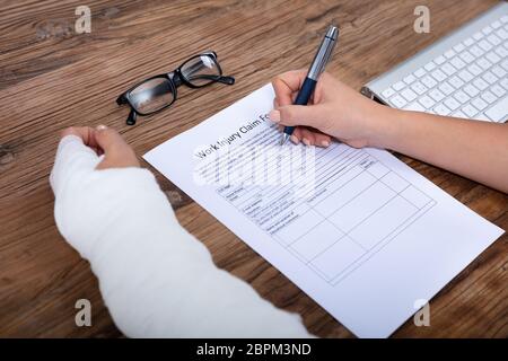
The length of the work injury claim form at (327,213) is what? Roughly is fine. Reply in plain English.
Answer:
305 millimetres end to end.
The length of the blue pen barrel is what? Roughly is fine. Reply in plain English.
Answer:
61 millimetres end to end.
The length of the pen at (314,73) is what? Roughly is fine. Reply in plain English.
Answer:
131 millimetres end to end.
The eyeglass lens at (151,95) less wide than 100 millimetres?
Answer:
Yes.
